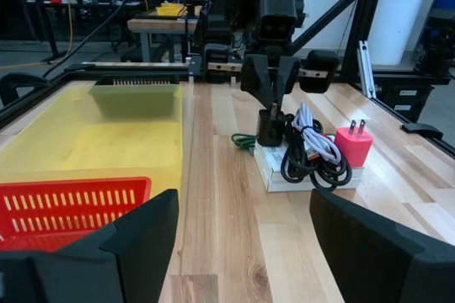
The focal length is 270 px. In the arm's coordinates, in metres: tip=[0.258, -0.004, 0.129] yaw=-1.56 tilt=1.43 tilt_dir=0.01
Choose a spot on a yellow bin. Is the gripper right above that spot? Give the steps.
Yellow bin: at (104, 134)
Going straight down, the gripper lands: below the picture
Error right in the picture ≈ -0.207 m
Error up in the picture ≈ 0.331 m
Picture right, in the arm's axes = (cos(yaw), sin(yaw)) = (cos(-1.56), sin(-1.56)) = (0.011, -1.000)
Picture up, in the arm's axes = (-sin(yaw), cos(yaw)) = (1.000, 0.011)
Move = error right * picture right + error up * picture up = -0.207 * (0.011, -1.000) + 0.331 * (1.000, 0.011) = (0.329, 0.211) m
New position = tip + move = (0.258, -0.004) + (0.329, 0.211) = (0.587, 0.207) m
Length of the move = sqrt(0.329^2 + 0.211^2) = 0.391 m
Lined up (within 0.02 m)? 0.391 >= 0.02, so no
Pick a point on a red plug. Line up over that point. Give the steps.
Red plug: at (353, 140)
Going straight down, the gripper lands: below the picture
Error right in the picture ≈ 0.138 m
Error up in the picture ≈ 0.193 m
Picture right, in the arm's axes = (cos(yaw), sin(yaw)) = (cos(-1.56), sin(-1.56)) = (0.011, -1.000)
Picture up, in the arm's axes = (-sin(yaw), cos(yaw)) = (1.000, 0.011)
Move = error right * picture right + error up * picture up = 0.138 * (0.011, -1.000) + 0.193 * (1.000, 0.011) = (0.195, -0.136) m
New position = tip + move = (0.258, -0.004) + (0.195, -0.136) = (0.453, -0.140) m
Length of the move = sqrt(0.195^2 + (-0.136)^2) = 0.238 m
Already lined up (within 0.02 m)? 0.238 >= 0.02, so no
